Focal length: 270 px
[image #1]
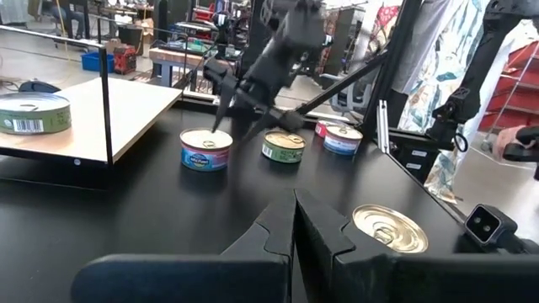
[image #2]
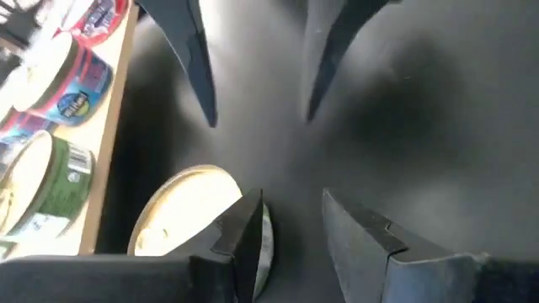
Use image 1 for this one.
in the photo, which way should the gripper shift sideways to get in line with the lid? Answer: Right
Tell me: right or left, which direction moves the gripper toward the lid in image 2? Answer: Left
